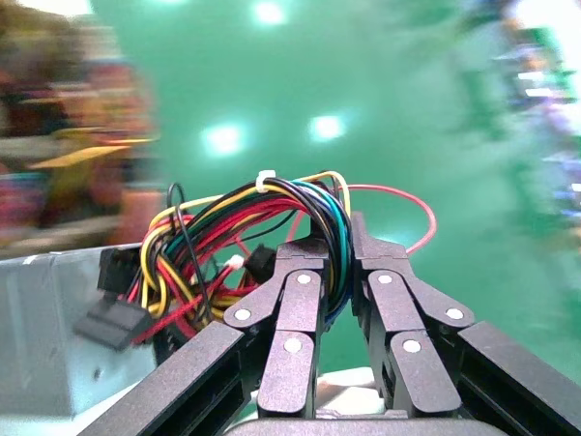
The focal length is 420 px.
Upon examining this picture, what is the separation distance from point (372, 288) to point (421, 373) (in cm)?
3.2

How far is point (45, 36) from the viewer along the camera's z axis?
33.3 centimetres

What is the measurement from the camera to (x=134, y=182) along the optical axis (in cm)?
34.8

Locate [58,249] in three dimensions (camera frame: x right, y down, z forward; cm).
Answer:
(-16.3, 2.3, 30.3)

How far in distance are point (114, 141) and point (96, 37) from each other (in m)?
0.105

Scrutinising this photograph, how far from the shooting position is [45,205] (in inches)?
11.91

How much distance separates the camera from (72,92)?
334 millimetres

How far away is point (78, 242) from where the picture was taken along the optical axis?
31.4 cm

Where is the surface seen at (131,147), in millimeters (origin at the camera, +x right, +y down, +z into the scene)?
(-127, -57, 345)

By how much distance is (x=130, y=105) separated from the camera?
354 millimetres

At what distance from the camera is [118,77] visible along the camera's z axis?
14.04 inches

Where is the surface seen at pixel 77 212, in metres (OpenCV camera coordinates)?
(-0.158, -0.004, 0.320)

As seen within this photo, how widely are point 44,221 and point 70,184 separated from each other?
34mm

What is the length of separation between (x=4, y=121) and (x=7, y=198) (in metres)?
0.068

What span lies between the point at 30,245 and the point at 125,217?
0.070 meters

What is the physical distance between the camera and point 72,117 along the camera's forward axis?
0.327m

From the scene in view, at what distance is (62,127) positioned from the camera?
32.4 cm
